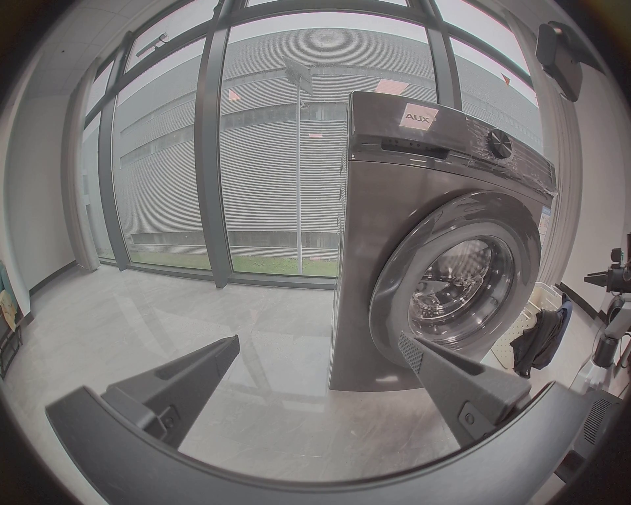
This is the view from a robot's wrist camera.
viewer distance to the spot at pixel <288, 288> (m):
1.15
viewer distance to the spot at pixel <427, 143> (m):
0.21
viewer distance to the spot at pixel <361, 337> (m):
0.38
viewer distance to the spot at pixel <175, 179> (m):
0.99
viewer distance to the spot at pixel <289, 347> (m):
0.70
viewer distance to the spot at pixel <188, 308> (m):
0.88
